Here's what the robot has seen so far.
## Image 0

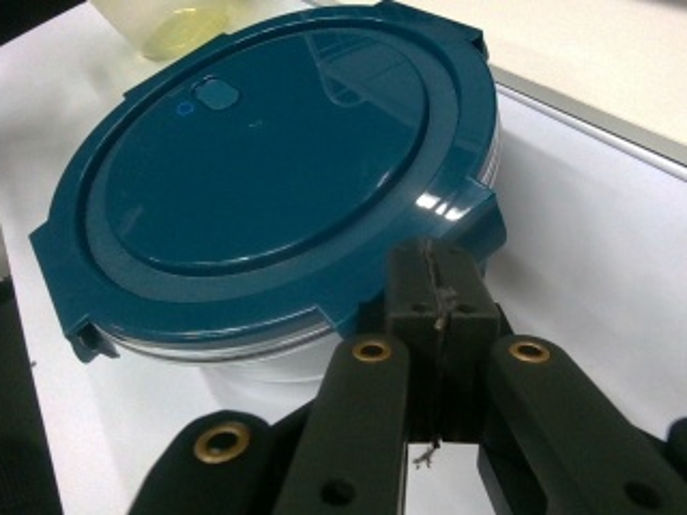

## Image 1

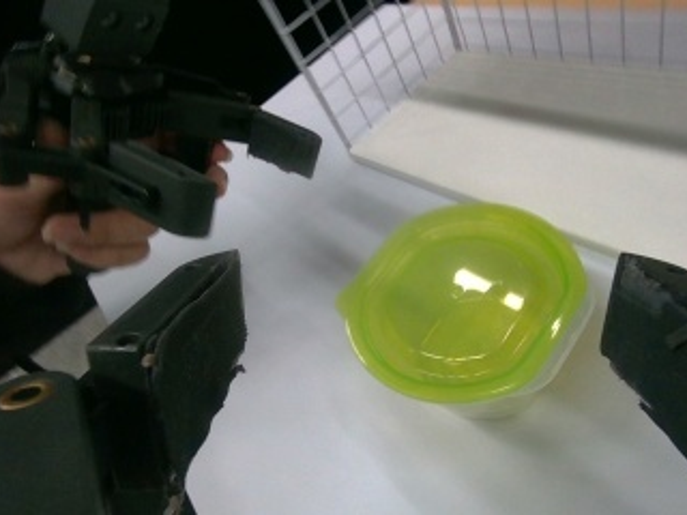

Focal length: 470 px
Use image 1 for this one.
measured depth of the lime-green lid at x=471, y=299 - 8.2 inches.
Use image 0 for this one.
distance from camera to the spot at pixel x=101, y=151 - 6.7 inches.
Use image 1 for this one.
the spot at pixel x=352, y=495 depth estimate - 9.1 inches.
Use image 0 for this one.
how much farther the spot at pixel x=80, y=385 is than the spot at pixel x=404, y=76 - 2.2 inches.
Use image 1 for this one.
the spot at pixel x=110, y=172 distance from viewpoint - 7.1 inches.
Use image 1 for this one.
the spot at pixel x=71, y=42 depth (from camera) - 8.4 inches.
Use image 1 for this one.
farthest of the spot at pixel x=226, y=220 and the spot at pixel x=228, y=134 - The spot at pixel x=226, y=220.
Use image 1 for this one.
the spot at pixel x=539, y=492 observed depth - 7.7 inches.
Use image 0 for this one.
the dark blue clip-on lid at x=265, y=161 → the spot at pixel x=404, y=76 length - 2.0 inches.
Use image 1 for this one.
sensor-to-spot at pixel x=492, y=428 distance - 8.7 inches.
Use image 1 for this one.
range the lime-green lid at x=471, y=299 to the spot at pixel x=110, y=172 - 6.1 inches.
